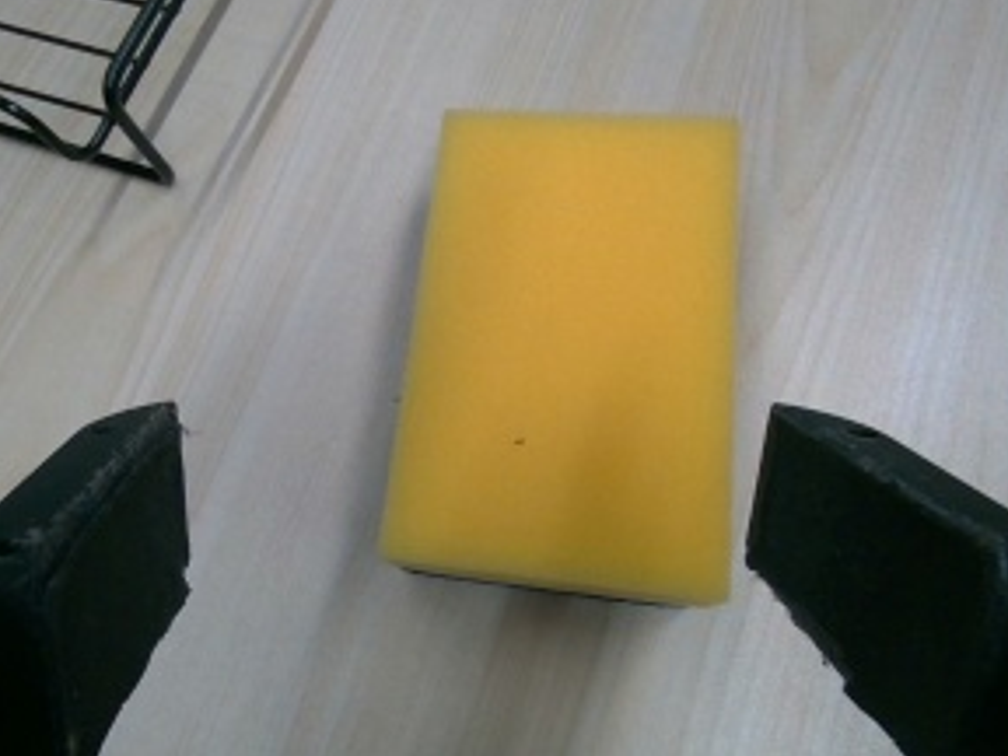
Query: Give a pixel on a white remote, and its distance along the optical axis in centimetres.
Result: No white remote in view
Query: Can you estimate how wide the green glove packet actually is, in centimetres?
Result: Green glove packet not visible
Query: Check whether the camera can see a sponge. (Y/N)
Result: Y
